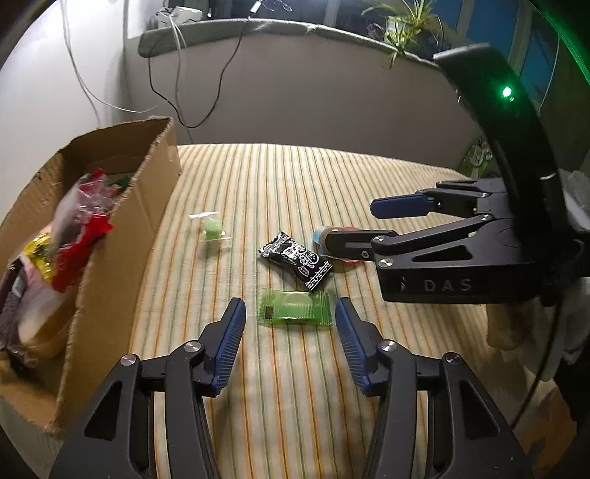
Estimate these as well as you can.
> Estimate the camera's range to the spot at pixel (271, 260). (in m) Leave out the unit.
0.168
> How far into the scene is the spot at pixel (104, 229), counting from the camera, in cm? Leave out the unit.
8.3
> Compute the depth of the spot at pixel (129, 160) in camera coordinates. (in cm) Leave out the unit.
19.7
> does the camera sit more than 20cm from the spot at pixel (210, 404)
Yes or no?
no
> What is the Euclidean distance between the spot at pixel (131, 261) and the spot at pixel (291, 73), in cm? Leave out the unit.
55.1
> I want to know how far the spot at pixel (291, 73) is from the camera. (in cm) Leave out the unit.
44.4
